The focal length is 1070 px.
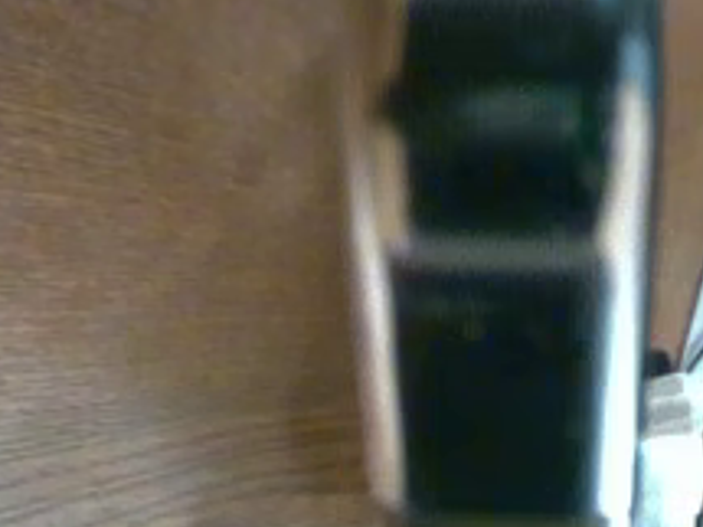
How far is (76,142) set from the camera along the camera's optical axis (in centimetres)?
27.1

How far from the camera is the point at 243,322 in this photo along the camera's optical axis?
13.14 inches

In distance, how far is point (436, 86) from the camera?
44 millimetres

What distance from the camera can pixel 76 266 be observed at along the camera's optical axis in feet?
0.914

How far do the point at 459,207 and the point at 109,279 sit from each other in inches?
9.90

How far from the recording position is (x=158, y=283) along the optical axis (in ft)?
0.992

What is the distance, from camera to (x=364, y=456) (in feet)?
1.330

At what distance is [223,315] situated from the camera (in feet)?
1.070

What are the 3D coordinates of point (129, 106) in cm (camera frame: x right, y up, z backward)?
(-5.3, 3.8, -28.2)

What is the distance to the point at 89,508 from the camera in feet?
0.977

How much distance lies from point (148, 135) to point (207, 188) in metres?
0.027

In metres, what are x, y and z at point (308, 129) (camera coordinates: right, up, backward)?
(-0.012, 0.041, -0.340)

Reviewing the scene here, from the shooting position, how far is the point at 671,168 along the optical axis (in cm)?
61.3

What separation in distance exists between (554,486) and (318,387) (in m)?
0.326

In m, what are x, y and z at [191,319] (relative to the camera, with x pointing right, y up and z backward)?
(-0.044, -0.016, -0.315)
